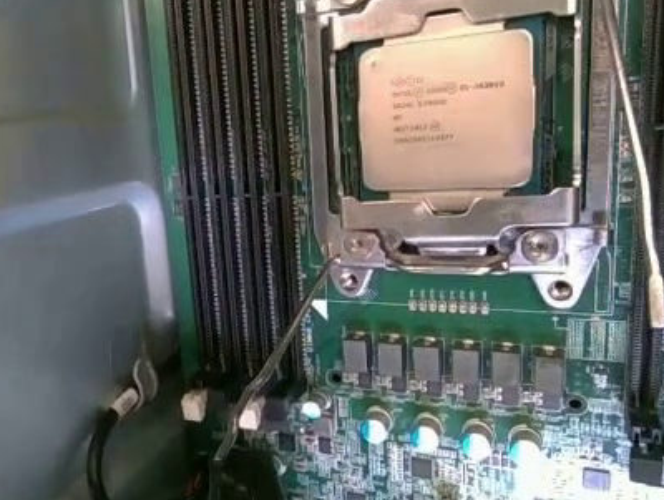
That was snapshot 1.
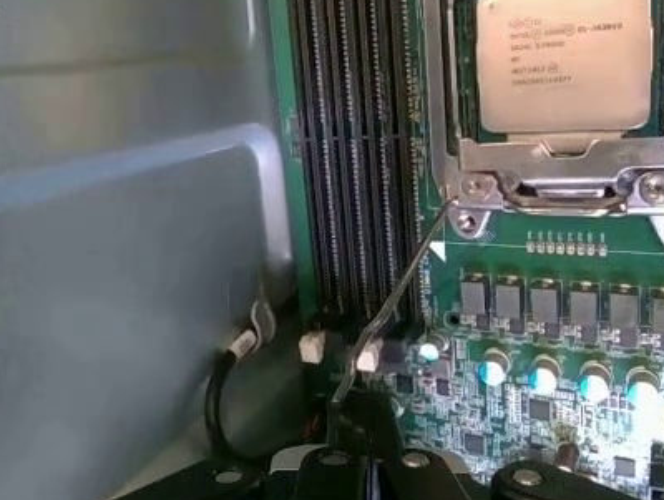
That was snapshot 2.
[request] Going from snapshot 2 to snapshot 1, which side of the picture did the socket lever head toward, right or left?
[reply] left
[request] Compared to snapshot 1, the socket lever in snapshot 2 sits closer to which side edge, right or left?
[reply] right
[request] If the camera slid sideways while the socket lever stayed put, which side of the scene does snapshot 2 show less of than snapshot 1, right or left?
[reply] right
